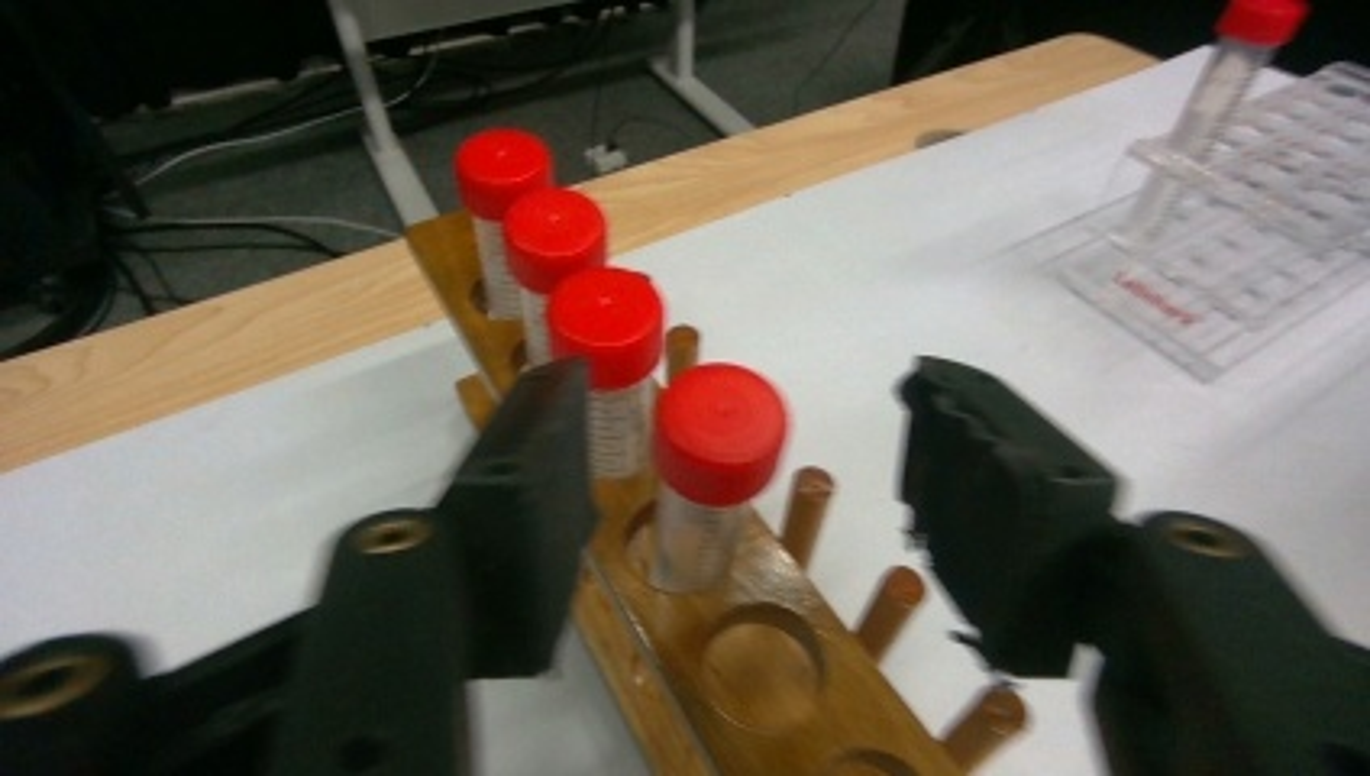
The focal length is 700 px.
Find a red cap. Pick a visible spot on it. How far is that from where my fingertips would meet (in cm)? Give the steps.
Where the fingertips would meet: at (744, 435), depth ≈ 11.4 cm
Red cap: at (722, 409), depth ≈ 10.7 cm
Ahead = object depth - fingertip depth = 10.7 - 11.4 = -0.7 cm
Right of the fingertips ≈ -0.4 cm
Down from the fingertips ≈ -0.4 cm
Distance = sqrt(ahead^2 + right^2 + down^2) = sqrt((-0.7)^2 + (-0.4)^2 + (-0.4)^2) = 0.9 cm
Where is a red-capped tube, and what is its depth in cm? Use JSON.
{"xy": [502, 160], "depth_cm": 15.5}
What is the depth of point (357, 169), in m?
1.532
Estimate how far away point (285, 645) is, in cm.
6.5
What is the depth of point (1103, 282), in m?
0.329
